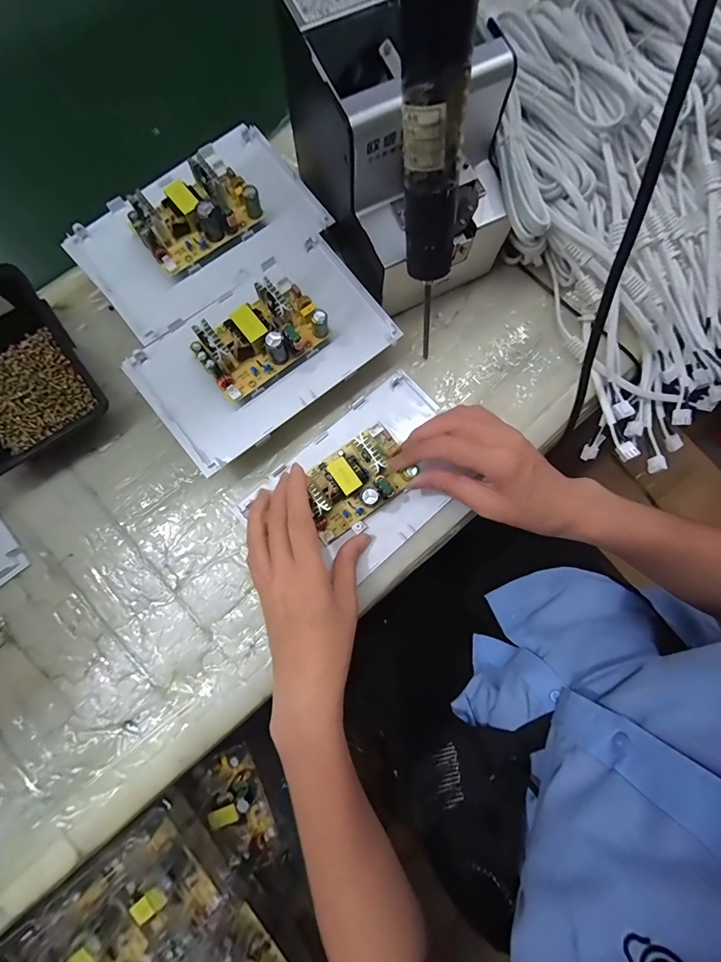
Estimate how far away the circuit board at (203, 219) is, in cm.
33.6
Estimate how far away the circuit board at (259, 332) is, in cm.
31.8
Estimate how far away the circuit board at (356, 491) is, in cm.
33.6
